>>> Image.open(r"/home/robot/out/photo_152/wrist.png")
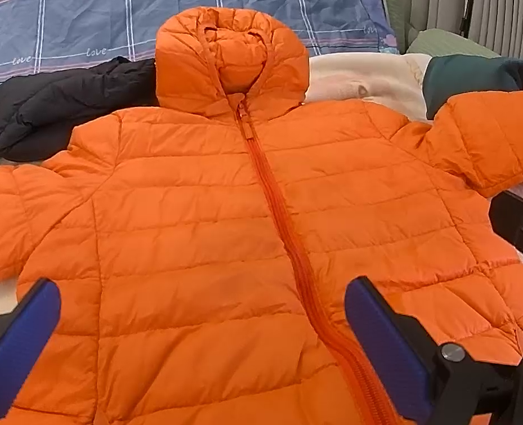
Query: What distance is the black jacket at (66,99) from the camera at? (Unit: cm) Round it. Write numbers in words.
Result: Thirty-eight centimetres
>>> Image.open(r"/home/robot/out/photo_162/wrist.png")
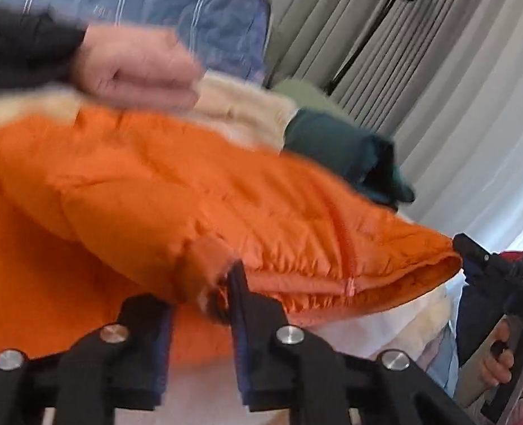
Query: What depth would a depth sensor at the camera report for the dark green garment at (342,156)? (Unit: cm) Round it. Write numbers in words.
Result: Sixty-seven centimetres
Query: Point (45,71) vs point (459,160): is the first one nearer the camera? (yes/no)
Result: Yes
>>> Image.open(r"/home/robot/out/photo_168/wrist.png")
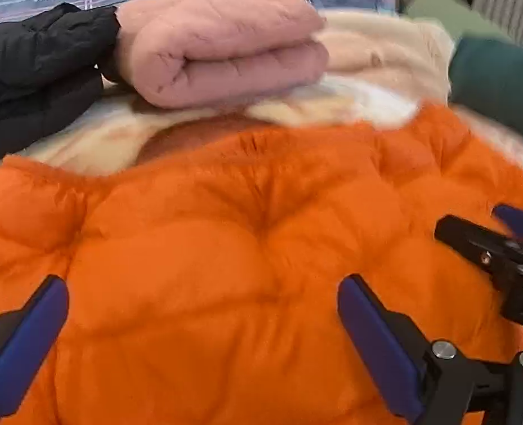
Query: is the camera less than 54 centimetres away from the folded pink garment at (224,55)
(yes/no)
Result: Yes
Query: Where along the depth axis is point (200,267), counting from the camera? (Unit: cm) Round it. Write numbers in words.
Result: Fourteen centimetres
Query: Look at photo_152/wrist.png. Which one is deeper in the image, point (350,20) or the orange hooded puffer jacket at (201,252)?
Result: Point (350,20)
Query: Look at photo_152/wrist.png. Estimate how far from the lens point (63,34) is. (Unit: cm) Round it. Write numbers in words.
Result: Eighty-eight centimetres
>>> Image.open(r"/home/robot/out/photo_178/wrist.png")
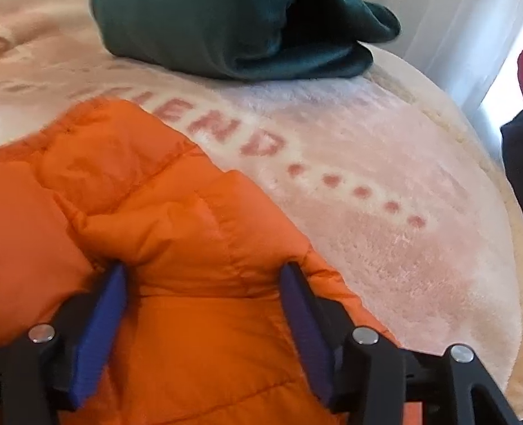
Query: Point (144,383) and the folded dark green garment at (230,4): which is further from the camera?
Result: The folded dark green garment at (230,4)
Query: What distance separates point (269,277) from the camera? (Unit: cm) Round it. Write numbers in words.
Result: Eleven centimetres
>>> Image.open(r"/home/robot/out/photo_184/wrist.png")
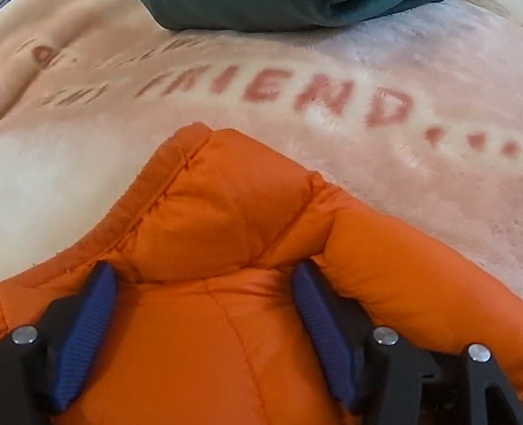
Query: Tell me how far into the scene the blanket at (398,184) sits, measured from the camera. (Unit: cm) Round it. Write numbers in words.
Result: Fourteen centimetres
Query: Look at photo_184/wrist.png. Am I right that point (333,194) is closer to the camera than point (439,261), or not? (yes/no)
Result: No
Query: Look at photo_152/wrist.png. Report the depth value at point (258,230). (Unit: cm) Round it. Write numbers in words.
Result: Twenty-nine centimetres
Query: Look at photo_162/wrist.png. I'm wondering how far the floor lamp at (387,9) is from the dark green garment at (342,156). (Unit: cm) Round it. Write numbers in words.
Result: One hundred twelve centimetres
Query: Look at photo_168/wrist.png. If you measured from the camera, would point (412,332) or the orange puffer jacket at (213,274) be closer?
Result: Point (412,332)
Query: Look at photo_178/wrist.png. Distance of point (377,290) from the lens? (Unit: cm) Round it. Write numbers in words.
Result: Seventeen centimetres
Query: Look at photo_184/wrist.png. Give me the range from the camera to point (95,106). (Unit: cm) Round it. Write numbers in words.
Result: Twenty-one centimetres
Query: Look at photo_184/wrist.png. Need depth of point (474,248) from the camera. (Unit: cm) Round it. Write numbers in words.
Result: Twelve centimetres
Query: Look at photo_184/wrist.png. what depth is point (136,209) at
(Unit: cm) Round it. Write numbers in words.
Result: Eleven centimetres
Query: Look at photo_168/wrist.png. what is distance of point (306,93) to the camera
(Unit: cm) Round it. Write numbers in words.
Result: Thirty-six centimetres
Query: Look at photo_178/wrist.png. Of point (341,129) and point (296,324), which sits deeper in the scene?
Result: Point (341,129)
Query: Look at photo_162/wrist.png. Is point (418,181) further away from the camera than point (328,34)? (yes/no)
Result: No
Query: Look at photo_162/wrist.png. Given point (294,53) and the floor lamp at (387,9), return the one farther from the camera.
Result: Point (294,53)
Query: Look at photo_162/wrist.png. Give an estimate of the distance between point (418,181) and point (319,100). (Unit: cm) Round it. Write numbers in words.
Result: Fifty-three centimetres
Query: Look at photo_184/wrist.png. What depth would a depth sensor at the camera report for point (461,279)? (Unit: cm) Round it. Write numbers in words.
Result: Nine centimetres
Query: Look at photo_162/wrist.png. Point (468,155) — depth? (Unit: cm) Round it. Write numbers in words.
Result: One hundred nineteen centimetres
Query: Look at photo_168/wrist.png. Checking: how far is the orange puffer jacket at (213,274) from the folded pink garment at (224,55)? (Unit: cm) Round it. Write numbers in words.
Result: Twenty-three centimetres
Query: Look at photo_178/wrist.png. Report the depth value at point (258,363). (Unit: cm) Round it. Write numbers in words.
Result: Ten centimetres
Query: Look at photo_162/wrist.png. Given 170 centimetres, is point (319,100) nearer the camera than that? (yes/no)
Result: Yes
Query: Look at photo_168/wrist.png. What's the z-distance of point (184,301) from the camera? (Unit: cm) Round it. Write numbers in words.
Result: Thirteen centimetres
